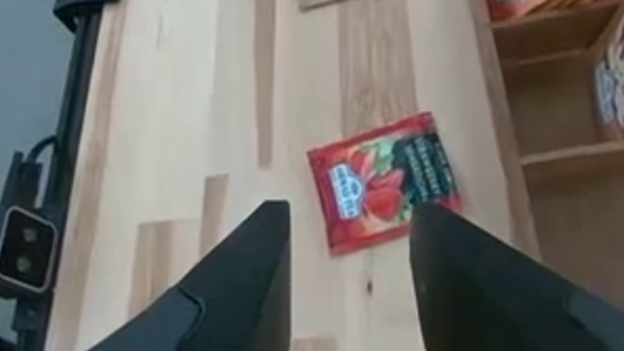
* **distance camera to pixel (1, 270):** 15.1 inches
* **pixel (78, 322) depth from viewpoint:** 16.1 inches
* **pixel (570, 215) or pixel (89, 326) nearer camera:** pixel (570, 215)
* **closest to lens, pixel (522, 110) or pixel (282, 47):** pixel (522, 110)
* **pixel (148, 301) depth estimate:** 15.8 inches
* **direct distance pixel (1, 270)–pixel (89, 326):** 2.4 inches
